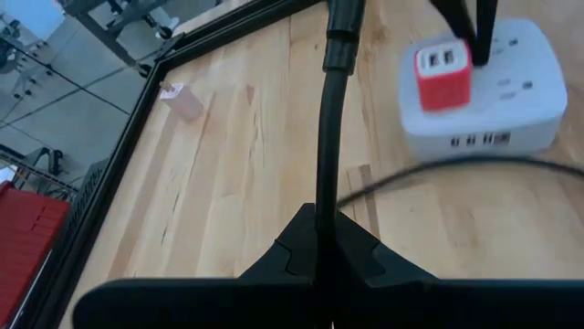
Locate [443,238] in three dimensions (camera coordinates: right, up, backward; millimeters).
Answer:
(107, -51, -211)

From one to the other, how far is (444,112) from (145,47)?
10.367 feet

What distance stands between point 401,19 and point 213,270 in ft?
1.140

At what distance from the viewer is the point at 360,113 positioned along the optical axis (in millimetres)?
299

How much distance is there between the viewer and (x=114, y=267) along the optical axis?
0.341 m

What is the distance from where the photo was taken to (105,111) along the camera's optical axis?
2.458 meters

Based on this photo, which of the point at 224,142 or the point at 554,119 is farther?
the point at 224,142

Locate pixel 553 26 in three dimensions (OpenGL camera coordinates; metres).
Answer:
(0.225, 0.122, -0.255)

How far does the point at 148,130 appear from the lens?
480mm

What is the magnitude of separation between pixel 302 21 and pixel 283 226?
0.324 metres

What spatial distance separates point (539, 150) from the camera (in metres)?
0.202

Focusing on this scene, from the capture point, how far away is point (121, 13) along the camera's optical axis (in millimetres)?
2415

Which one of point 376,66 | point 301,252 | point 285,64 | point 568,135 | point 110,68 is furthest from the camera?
point 110,68

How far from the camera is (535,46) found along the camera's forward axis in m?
0.190

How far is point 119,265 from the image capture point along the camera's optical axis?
0.339 meters

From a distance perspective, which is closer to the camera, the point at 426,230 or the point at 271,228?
the point at 426,230

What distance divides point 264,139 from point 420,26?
0.708 ft
